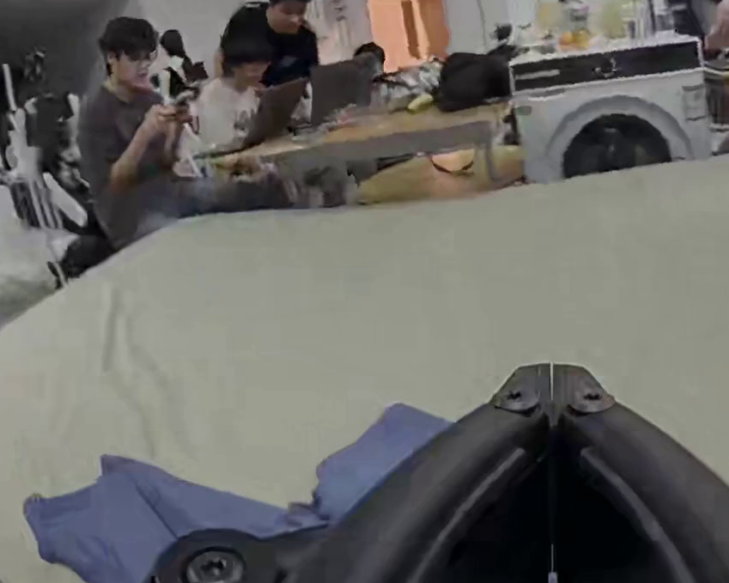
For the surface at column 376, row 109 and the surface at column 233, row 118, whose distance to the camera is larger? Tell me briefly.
That would be the surface at column 233, row 118.
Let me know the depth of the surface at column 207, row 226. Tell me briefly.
Depth: 1.45 meters.
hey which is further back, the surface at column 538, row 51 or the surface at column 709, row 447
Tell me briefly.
I think the surface at column 538, row 51.
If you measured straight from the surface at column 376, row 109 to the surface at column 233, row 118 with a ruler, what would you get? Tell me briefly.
Somewhere around 0.84 meters.
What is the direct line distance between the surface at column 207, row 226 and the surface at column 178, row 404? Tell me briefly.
About 0.90 meters apart.
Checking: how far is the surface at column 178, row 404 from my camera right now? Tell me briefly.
Estimated at 0.64 meters.
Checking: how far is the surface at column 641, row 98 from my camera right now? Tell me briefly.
Roughly 1.13 meters.
